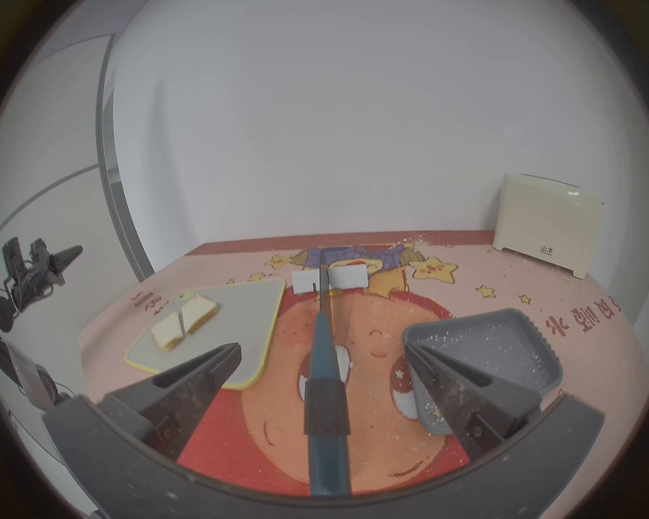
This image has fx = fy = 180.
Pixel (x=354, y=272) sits 255 millimeters from the camera.
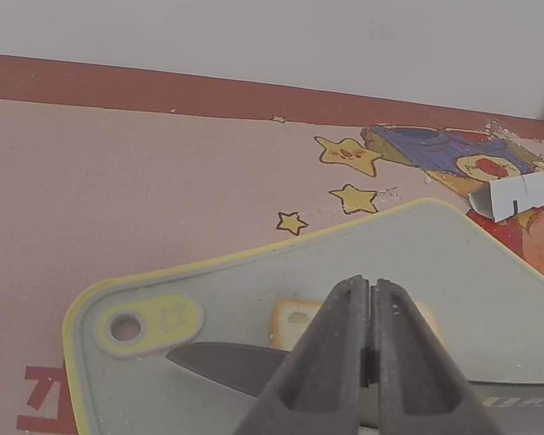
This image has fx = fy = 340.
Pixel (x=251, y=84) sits 399 millimeters from the camera.
